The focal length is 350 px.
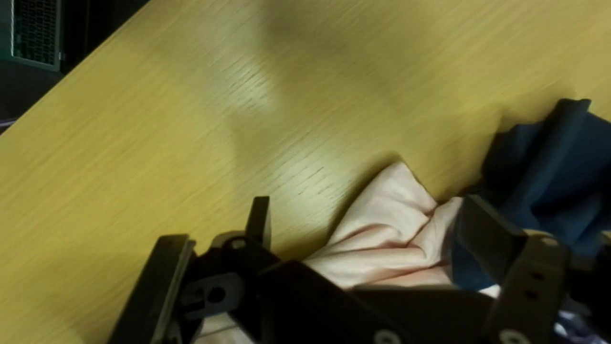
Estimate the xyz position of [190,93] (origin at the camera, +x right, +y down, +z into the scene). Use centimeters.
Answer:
(-7.7, -5.3, 23.6)

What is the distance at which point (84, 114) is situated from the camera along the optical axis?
0.237 m

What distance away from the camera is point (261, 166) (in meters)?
0.254

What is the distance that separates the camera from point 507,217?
0.702 feet

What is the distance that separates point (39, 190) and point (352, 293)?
0.849 ft

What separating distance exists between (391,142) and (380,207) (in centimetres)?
4.8

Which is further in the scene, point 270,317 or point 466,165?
point 466,165

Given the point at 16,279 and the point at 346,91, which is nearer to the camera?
the point at 346,91

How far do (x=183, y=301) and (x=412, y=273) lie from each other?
195 mm

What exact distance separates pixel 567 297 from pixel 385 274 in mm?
143

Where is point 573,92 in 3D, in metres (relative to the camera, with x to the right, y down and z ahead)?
(0.187, -0.056, 0.245)

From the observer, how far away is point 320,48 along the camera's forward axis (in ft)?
0.758

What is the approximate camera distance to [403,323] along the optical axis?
7.9 centimetres

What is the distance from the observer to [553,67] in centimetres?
24.0

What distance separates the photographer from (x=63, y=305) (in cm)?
28.0

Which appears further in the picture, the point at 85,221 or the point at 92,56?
the point at 85,221

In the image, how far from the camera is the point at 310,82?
23.7 cm

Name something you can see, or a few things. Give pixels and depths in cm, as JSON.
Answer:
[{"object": "navy cloth", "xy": [568, 177], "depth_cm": 23.5}, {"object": "pale pink cloth", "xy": [382, 234], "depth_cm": 24.8}]
